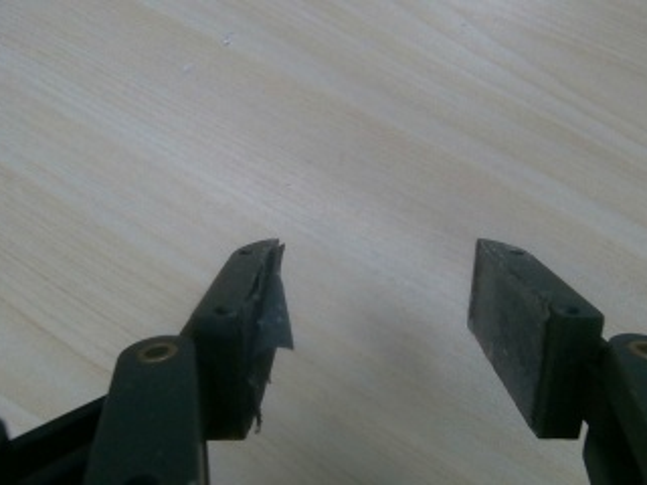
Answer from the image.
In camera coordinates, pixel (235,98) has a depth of 7.4 in.
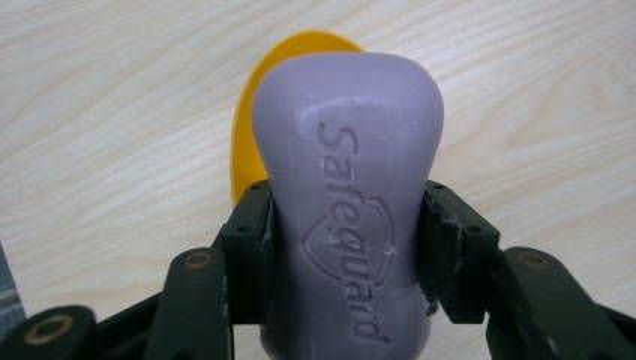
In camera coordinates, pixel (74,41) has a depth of 8.1 in.
